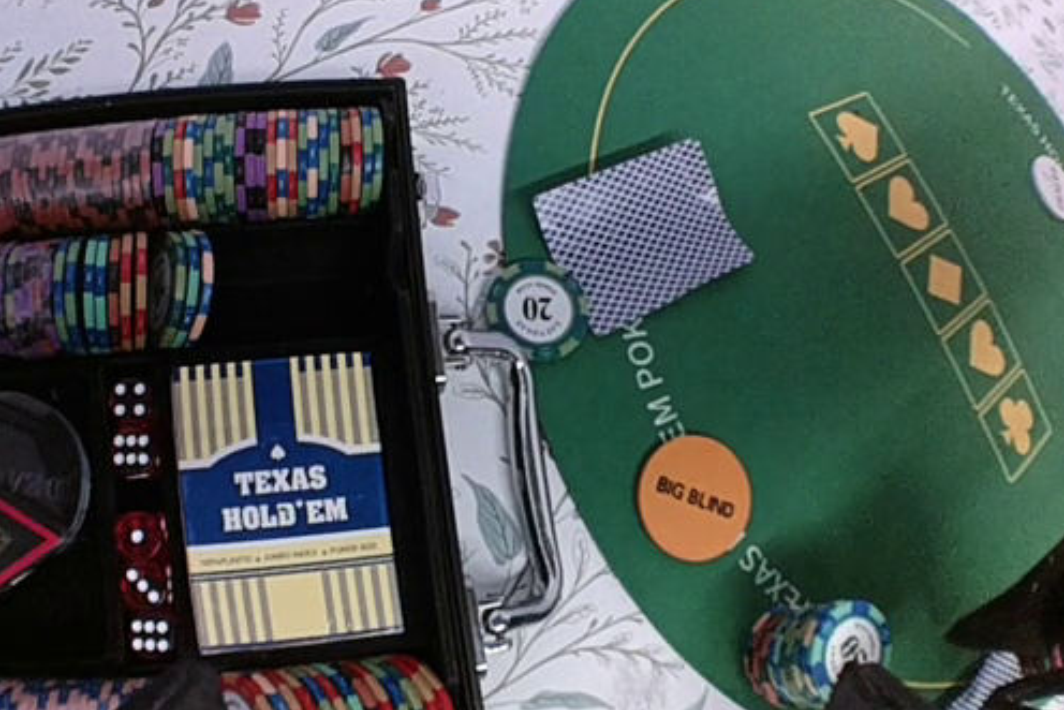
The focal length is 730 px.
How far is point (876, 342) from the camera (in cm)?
32.1
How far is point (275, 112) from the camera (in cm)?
23.3
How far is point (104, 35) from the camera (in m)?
0.265
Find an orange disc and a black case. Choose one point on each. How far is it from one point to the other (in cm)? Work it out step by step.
Orange disc: at (693, 481), depth ≈ 27.4 cm
Black case: at (327, 286), depth ≈ 25.1 cm
Difference across the image ≈ 15.3 cm
Depth difference = 27.4 - 25.1 = 2.3 cm
Distance = sqrt(difference across the image^2 + depth difference^2) = sqrt(15.3^2 + 2.3^2) = 15.5 cm
